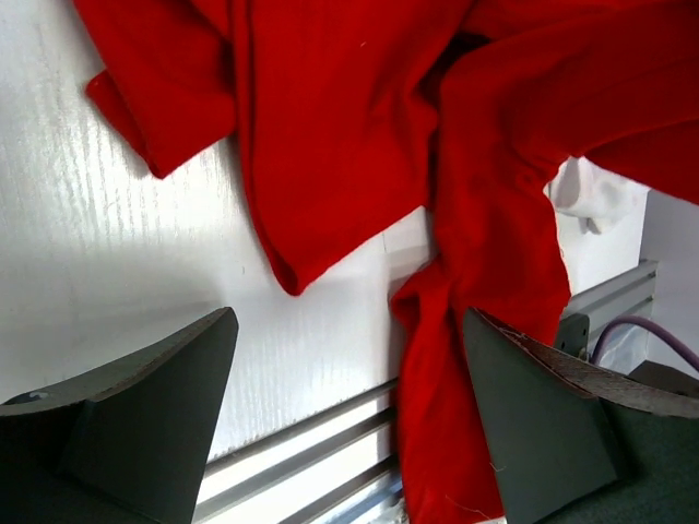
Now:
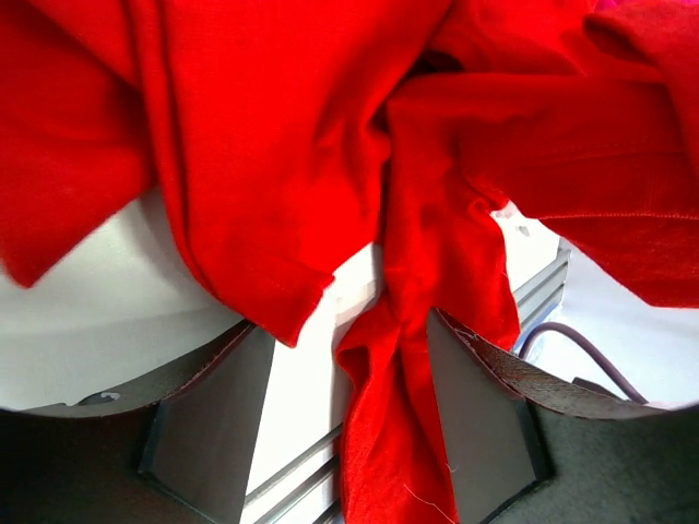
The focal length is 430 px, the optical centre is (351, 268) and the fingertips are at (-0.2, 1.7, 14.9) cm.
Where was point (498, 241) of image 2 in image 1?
[548, 212]
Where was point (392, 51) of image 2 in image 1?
[430, 32]
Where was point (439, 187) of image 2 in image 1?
[486, 159]
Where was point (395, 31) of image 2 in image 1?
[432, 18]
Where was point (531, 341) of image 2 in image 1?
[607, 333]
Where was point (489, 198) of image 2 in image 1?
[538, 167]
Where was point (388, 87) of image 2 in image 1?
[428, 64]
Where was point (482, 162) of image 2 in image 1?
[528, 124]
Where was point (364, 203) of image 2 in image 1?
[411, 168]
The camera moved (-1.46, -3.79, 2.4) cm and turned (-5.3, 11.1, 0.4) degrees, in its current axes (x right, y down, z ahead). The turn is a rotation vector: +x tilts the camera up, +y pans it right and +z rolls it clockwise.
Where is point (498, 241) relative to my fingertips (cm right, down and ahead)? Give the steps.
Same point in image 1: (548, 212)
Lens distortion: small
Without the rotation = (548, 212) rotated by (5.3, -11.1, -0.4) degrees = (456, 175)
Shift in y = 175 - 241 = -66 px
Pixels from centre = 175 - 268 = -93 px
Depth = (focal length × move down - pixels from centre × move ahead) / shift = (430 × (-3.79) - (-93) × 2.4) / (-66) = (-1629.7 - (-223.2)) / (-66) = -1406.5 / (-66) = 21.3 cm
Right of the camera = (x - centre x) × depth / focal length = (498 - 351) × 21.3 / 430 = 7.3 cm
Down from the camera = (y - centre y) × depth / focal length = (241 - 268) × 21.3 / 430 = -1.3 cm
From the fingertips = (right, down, depth) - fingertips = (7.3, -1.3, 21.3) - (-0.2, 1.7, 14.9) = (7.5, -3.0, 6.4) cm
Would the fingertips close on that exact spot? no
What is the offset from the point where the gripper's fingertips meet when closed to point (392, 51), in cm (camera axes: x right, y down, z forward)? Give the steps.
Same point in image 1: (430, 32)
Lens distortion: small
Without the rotation = (430, 32) rotated by (5.3, -11.1, -0.4) degrees = (346, -18)
Shift in y = -18 - 51 = -69 px
Pixels from centre = -18 - 268 = -286 px
Depth = (focal length × move down - pixels from centre × move ahead) / shift = (430 × (-3.79) - (-286) × 2.4) / (-69) = (-1629.7 - (-686.4)) / (-69) = -943.3 / (-69) = 13.7 cm
Right of the camera = (x - centre x) × depth / focal length = (392 - 351) × 13.7 / 430 = 1.3 cm
Down from the camera = (y - centre y) × depth / focal length = (51 - 268) × 13.7 / 430 = -6.9 cm
From the fingertips = (right, down, depth) - fingertips = (1.3, -6.9, 13.7) - (-0.2, 1.7, 14.9) = (1.5, -8.6, -1.2) cm
Would the fingertips close on that exact spot? no
